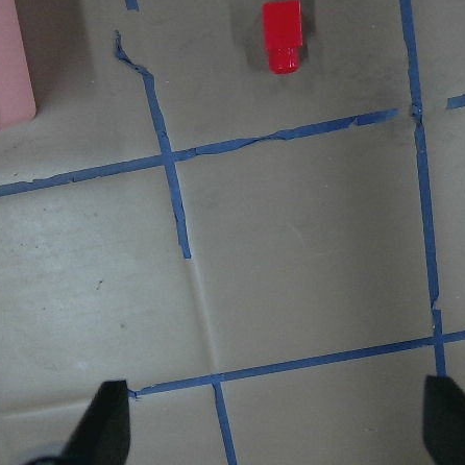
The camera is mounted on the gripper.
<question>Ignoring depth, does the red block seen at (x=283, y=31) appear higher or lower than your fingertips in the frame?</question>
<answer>The red block seen at (x=283, y=31) is higher in the frame.</answer>
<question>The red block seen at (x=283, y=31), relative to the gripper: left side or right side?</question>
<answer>My answer: right.</answer>
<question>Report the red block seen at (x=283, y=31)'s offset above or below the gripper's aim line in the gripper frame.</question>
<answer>The up/down offset of the red block seen at (x=283, y=31) from the tool axis, in the gripper frame, is 182 mm up.</answer>
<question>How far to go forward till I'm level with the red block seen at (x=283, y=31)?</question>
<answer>The red block seen at (x=283, y=31) is 267 mm ahead.</answer>
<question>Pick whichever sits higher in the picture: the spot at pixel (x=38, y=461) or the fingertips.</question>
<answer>The fingertips are higher in the picture.</answer>
